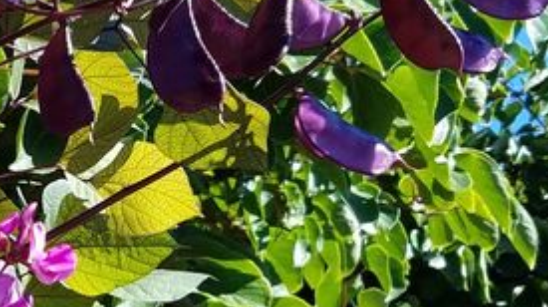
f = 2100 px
Measured from the camera, the closer of the flower cluster near x=10, y=264 and the yellowing leaf near x=110, y=108 is the flower cluster.
In camera coordinates, the point at x=270, y=26 has a depth of 119 centimeters.
Of the point at x=252, y=118 and the point at x=158, y=60, the one with the larger depth is the point at x=252, y=118.
Measured in 3D, the distance from the flower cluster near x=10, y=264 to the yellowing leaf near x=110, y=108 is 26 centimeters.
The distance between the camera and the point at x=170, y=204 comes out to 149 centimeters.
